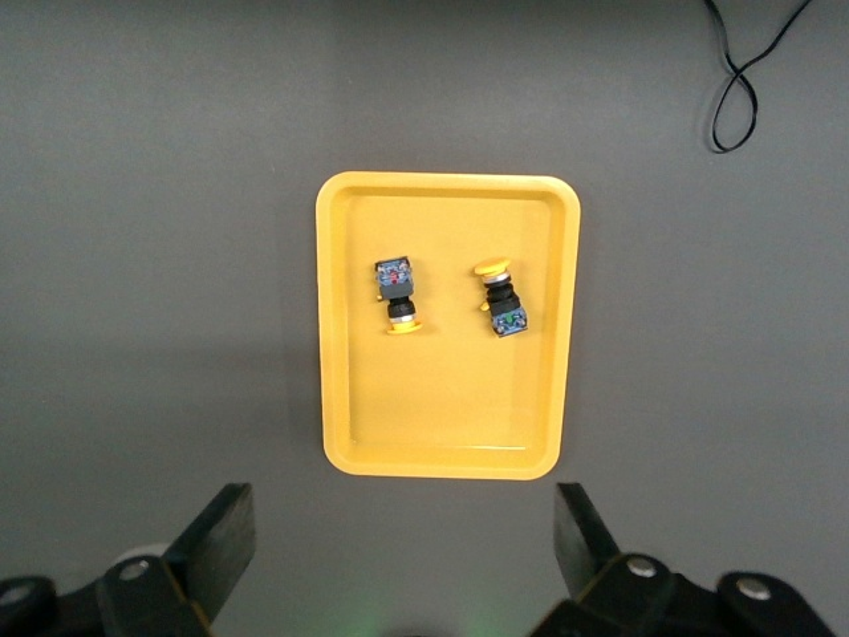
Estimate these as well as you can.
* **the yellow tray seen at <449, 398> physical width:** 26.1 centimetres.
* **camera range to the yellow tray seen at <449, 398>:** 58.6 centimetres.
